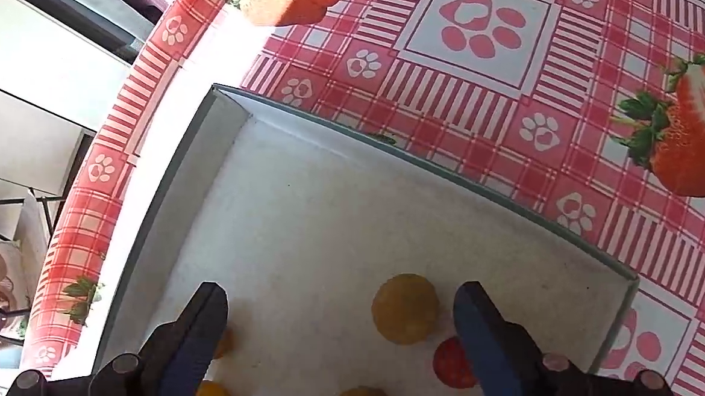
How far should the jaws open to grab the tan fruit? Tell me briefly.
That'd be about 27 mm.

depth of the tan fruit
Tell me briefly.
The depth is 132 mm.

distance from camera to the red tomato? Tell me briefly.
Roughly 125 mm.

